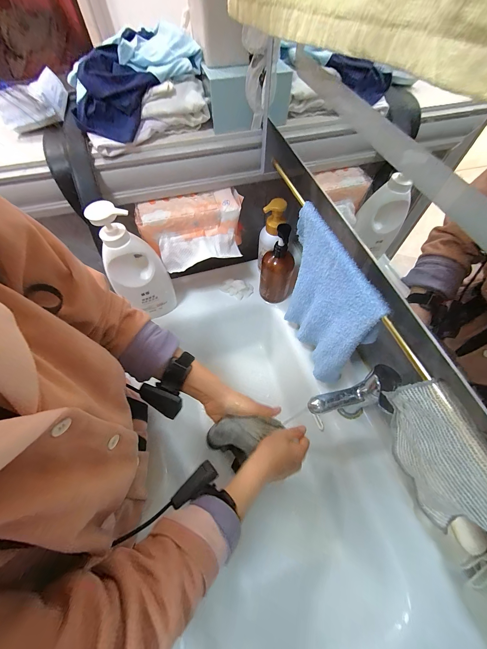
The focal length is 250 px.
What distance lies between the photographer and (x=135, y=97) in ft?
1.39

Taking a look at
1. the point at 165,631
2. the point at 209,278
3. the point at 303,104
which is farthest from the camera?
the point at 209,278

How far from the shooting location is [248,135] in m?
0.48

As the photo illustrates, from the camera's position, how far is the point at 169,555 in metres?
0.26

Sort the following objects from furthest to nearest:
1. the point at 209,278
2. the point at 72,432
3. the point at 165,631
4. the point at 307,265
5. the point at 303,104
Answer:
the point at 209,278, the point at 303,104, the point at 307,265, the point at 165,631, the point at 72,432

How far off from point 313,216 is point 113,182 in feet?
1.27

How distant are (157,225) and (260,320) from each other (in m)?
0.34

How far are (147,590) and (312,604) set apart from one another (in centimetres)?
41.4

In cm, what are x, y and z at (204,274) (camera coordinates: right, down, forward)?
(-11.4, -14.4, 71.2)

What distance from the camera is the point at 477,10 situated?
0.380 feet

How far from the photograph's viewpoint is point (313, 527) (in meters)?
0.53

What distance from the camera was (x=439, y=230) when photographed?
47.4cm

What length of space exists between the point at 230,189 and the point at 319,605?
2.726 feet

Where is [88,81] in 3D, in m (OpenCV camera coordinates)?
(-0.257, -0.403, 0.410)

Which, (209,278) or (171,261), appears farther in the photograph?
(209,278)

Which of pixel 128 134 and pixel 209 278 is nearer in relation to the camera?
pixel 128 134

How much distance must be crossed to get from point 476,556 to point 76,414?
18.35 inches

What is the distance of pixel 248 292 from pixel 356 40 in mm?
501

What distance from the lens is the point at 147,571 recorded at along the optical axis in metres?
0.24

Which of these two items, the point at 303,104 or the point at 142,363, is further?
the point at 303,104

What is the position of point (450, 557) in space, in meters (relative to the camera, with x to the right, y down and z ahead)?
(0.251, 0.282, 0.299)

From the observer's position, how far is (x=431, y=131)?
0.21 meters

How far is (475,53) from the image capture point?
12.2 cm
